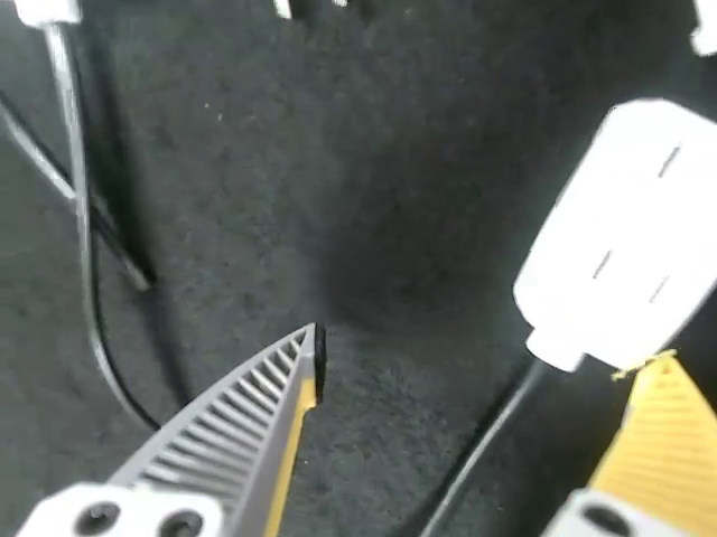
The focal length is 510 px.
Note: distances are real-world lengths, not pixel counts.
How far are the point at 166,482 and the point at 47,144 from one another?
101mm

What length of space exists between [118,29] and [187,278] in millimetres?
64

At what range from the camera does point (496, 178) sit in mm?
119

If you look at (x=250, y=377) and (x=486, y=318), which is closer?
(x=250, y=377)

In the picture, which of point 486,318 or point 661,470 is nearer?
point 661,470

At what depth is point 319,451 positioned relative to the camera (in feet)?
0.47

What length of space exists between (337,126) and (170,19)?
1.89 inches

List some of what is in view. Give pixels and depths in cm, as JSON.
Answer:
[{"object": "slotted socket", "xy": [622, 239], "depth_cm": 10.3}]

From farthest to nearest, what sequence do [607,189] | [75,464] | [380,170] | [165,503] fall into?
[75,464] > [380,170] > [607,189] > [165,503]

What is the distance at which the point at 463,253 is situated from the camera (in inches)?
4.89

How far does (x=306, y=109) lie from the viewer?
12.3 cm

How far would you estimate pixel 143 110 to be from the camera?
13.0 centimetres

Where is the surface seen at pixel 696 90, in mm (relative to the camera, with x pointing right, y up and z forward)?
(74, 36, 108)

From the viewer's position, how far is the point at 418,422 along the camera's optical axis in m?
0.14

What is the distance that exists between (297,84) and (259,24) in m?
0.02

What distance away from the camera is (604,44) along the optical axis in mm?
109

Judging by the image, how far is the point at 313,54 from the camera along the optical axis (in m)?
0.12

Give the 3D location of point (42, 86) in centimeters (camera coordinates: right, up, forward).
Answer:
(-7.9, 4.6, 13.3)
